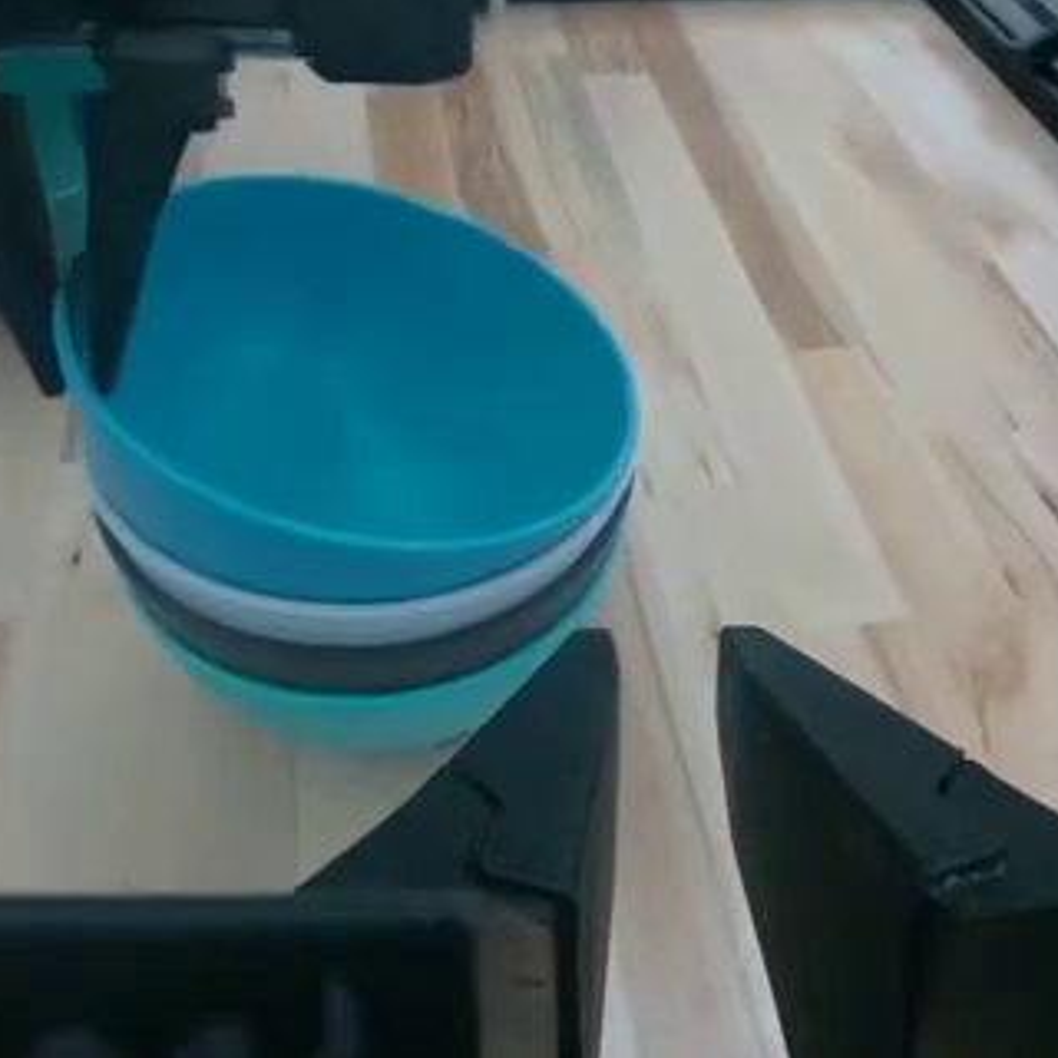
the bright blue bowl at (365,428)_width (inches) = 5.5
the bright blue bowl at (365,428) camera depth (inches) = 13.4
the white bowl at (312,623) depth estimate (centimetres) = 24.9
